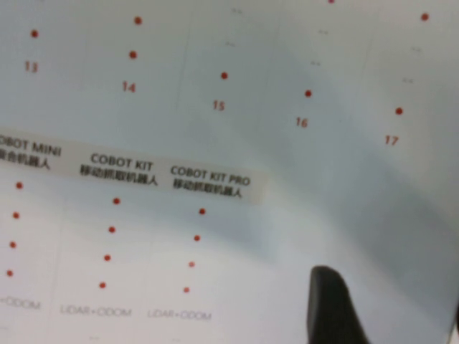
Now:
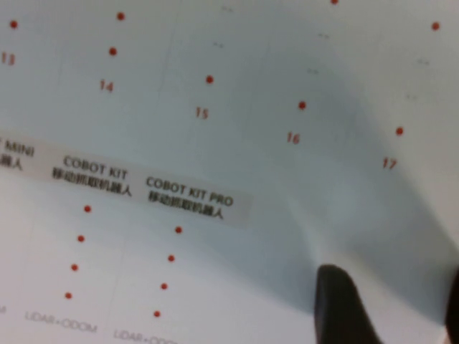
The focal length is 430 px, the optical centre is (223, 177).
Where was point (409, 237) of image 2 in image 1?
out of view
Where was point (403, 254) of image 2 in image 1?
out of view
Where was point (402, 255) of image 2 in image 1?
out of view
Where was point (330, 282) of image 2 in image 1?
on the gripper
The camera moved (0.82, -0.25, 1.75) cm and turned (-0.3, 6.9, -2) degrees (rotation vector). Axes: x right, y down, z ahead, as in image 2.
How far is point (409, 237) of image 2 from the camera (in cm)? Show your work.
Match in image 1: out of view, so can't triangulate
Depth by eye ~ 12.8 cm
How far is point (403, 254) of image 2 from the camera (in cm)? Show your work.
Match in image 1: out of view, so can't triangulate
Depth by eye ~ 12.9 cm
